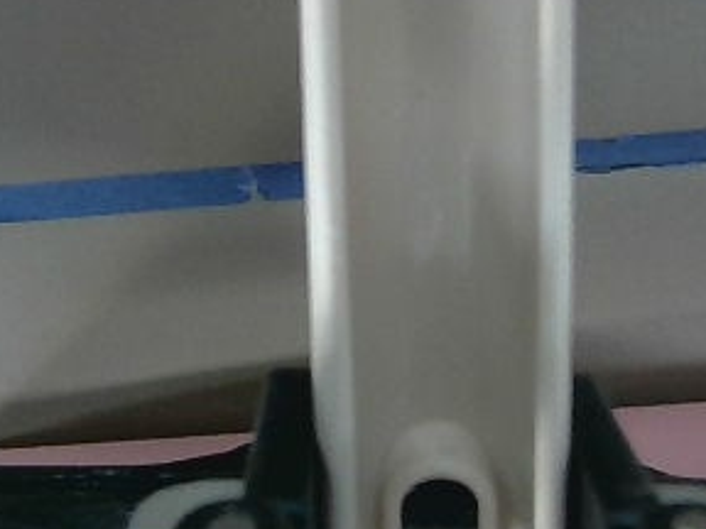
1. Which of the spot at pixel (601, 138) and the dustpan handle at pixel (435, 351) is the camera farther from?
the spot at pixel (601, 138)
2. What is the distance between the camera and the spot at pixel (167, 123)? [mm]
approximately 257 mm
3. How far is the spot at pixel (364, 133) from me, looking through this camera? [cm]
approximately 14.8 cm
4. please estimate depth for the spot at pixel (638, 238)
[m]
approximately 0.271 m
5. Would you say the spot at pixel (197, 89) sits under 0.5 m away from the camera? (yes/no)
yes
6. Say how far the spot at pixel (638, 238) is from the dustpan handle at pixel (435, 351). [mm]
approximately 131 mm
